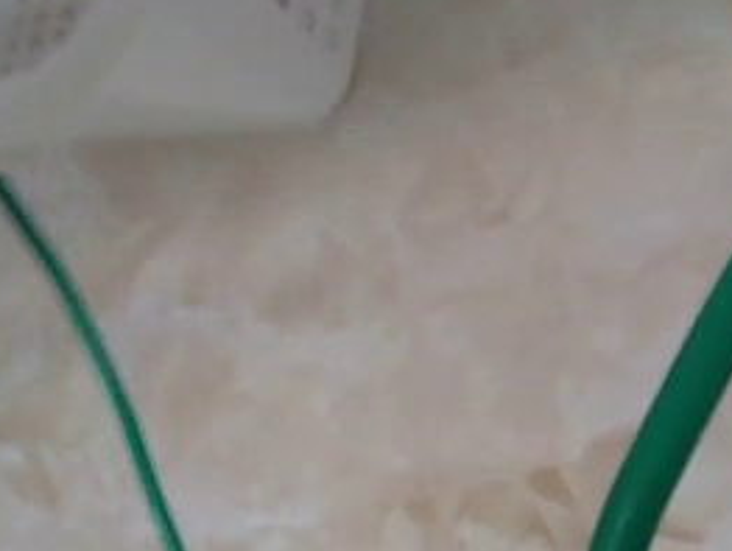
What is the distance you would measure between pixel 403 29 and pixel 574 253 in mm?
93

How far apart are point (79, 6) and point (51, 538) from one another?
18.5 centimetres

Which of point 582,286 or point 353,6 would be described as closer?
point 582,286

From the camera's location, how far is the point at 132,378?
1.172 feet

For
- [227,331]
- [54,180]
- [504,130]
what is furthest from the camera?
[54,180]

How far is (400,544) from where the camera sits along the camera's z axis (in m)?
0.278

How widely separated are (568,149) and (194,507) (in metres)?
0.149

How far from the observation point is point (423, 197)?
29.9 cm

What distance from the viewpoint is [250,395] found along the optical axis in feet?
1.061

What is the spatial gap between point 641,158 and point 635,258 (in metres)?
0.025

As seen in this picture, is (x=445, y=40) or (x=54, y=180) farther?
(x=54, y=180)

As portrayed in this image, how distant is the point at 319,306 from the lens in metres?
0.314

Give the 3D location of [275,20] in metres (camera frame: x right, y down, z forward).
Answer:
(-0.022, -0.063, 0.279)

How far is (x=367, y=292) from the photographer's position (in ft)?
0.997

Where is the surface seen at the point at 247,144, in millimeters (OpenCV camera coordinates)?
(-36, -41, 349)

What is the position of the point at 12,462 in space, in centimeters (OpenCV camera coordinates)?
(-11.4, 6.1, 38.4)

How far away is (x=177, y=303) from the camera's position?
352 mm

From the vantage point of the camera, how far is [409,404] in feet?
0.940

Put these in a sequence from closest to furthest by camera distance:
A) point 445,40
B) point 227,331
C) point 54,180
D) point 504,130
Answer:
point 504,130, point 445,40, point 227,331, point 54,180

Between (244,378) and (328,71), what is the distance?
9.1 cm

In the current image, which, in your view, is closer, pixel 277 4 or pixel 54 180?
pixel 277 4

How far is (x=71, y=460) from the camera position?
14.42 inches

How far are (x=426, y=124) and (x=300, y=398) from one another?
0.272ft
